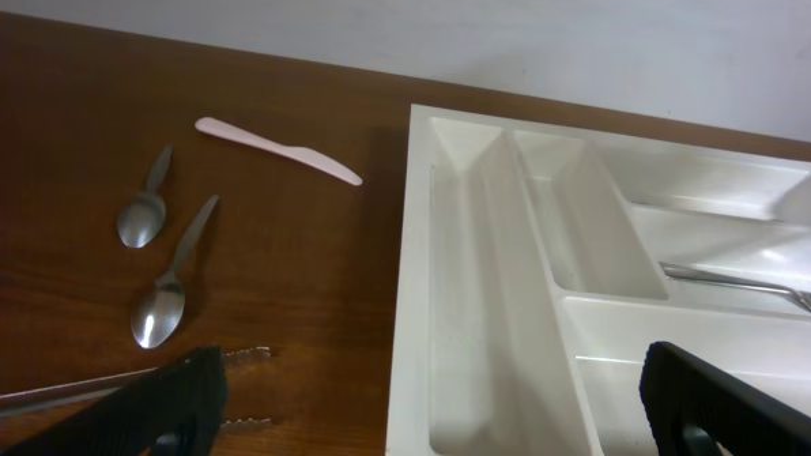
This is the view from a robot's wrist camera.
The lateral offset of the spoon at x=155, y=319 from the gripper fingertips is 160 millimeters left.
Only counting the approach direction, the spoon at x=155, y=319 is forward of the fingertip plane by 126 millimeters.
